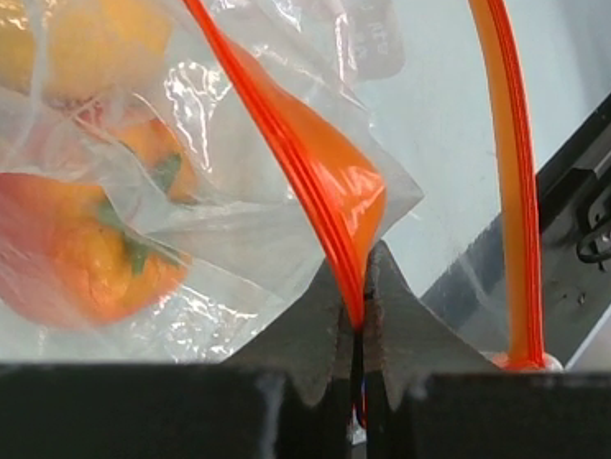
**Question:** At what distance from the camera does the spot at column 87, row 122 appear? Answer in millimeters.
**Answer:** 235 mm

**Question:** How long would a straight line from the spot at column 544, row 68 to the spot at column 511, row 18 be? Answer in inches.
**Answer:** 2.0 in

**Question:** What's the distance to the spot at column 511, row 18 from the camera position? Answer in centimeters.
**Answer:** 39.8 cm

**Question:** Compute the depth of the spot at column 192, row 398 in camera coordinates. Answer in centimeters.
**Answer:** 3.7 cm

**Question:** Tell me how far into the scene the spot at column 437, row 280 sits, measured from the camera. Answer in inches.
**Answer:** 16.2 in

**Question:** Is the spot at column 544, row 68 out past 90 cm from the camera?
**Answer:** no

